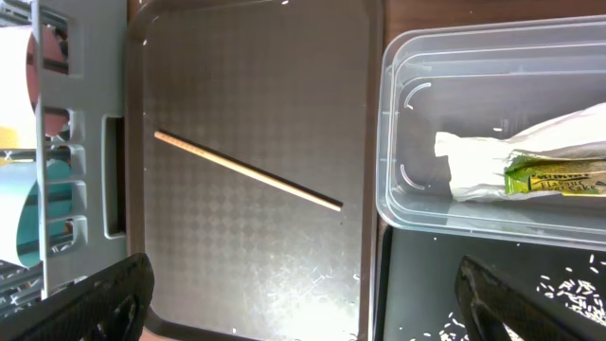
In this image, the depth of the surface at (x=449, y=313) is roughly 291 mm.
The surface at (x=194, y=25) has a depth from the camera of 352 mm.
The distance between the lens and the surface at (x=598, y=205) is 243 mm.
The range from the camera to the surface at (x=62, y=112) is 323 mm.
